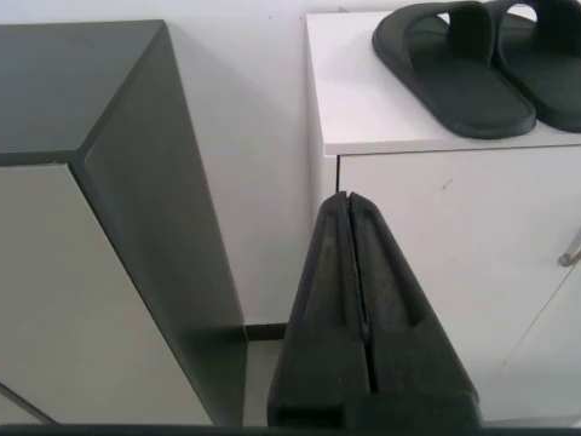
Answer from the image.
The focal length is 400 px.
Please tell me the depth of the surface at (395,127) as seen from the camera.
~24.9 cm.
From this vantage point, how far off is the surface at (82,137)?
~26.4 cm.
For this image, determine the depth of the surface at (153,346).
~41.9 cm.
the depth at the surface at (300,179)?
~56.2 cm.
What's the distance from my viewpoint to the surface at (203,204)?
~54.6 cm.
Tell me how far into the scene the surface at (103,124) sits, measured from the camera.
~28.2 cm.
